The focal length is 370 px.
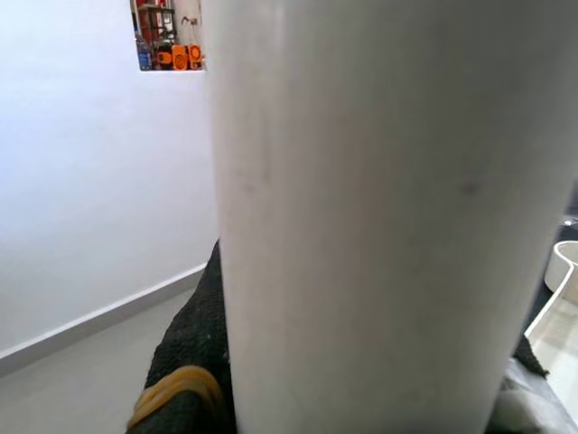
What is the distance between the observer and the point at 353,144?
0.163ft

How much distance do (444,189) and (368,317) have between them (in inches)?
0.90

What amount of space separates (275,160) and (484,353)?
0.047 meters

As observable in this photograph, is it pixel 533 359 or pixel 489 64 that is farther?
pixel 533 359

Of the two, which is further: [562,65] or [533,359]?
[533,359]

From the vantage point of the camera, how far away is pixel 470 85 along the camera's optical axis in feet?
0.154

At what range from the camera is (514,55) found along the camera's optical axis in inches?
1.83

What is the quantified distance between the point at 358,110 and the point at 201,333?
0.158 feet

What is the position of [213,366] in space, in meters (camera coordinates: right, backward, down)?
(-0.014, -0.066, 0.028)

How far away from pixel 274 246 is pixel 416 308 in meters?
0.024

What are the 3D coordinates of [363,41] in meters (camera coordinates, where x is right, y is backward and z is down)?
(0.009, -0.047, -0.021)

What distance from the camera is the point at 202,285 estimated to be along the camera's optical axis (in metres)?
0.081

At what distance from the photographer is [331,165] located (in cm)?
5.1

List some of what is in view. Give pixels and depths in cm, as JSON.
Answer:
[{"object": "leg", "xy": [360, 217], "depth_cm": 5.3}]

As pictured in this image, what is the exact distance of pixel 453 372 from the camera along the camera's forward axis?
0.062m

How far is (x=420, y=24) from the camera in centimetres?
4.6

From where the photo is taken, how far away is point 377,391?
6.2cm
